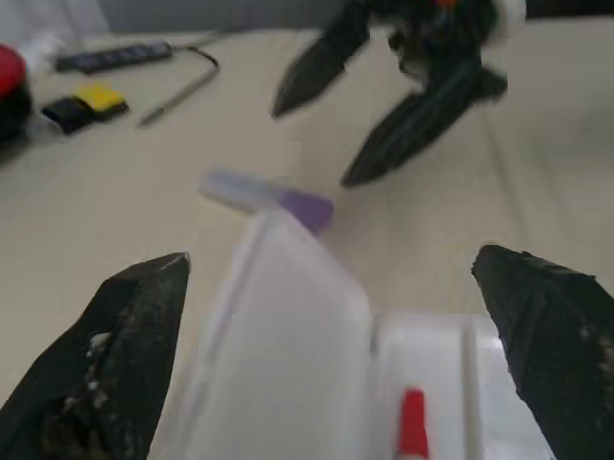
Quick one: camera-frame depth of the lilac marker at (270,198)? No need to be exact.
324 mm.
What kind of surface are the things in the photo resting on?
They are resting on a light, cream-coloured tabletop.
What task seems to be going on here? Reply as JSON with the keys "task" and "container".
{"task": "putting markers into a box", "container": "white box"}
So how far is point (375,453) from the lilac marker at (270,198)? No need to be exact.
191 mm.
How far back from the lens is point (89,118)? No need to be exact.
452 mm.
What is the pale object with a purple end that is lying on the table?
A purple marker
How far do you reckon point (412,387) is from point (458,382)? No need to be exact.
23 mm.
